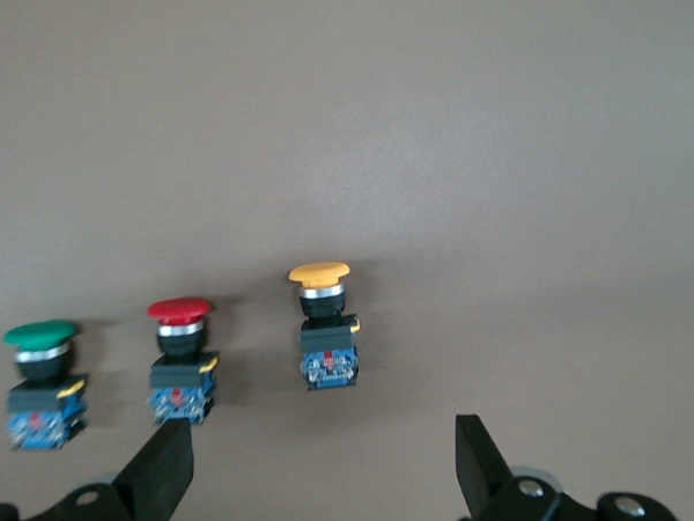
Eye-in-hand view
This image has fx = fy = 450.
### What depth would a depth sensor at the camera report for the surface at (x=220, y=315)? Answer in centimeters. No need to be exact. Don't use digits.
Thirty-one centimetres

### Is the yellow button seen at (x=325, y=324) at less than 10 centimetres from the camera?
No

### Camera distance of the surface at (x=478, y=37)? Answer in centimeters. No need to be exact. Don't use digits.
Thirty centimetres

### Less than 70 centimetres between the lens and the surface at (x=383, y=85)?
Yes

### What depth does the camera see the surface at (x=315, y=39) at? Answer in centimeters. No need to be exact. Don't use digits.
Thirty centimetres

